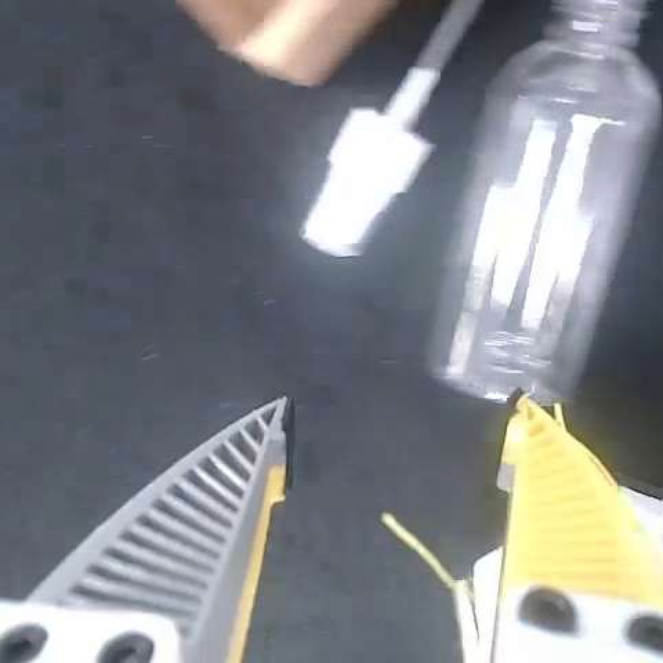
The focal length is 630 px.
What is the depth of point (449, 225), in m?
0.211
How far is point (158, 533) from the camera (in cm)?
9.2
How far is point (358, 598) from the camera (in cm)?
24.9
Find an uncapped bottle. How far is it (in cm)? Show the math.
Pixel: (547, 223)
Edge pixels: (469, 172), (629, 218)
Apparent size = sqrt((629 - 469)^2 + (218 - 172)^2) = 166 px
Actual size: about 5.3 cm
Depth = focal length * actual size / apparent size = 630 * 5.3 / 166 = 20.1 cm
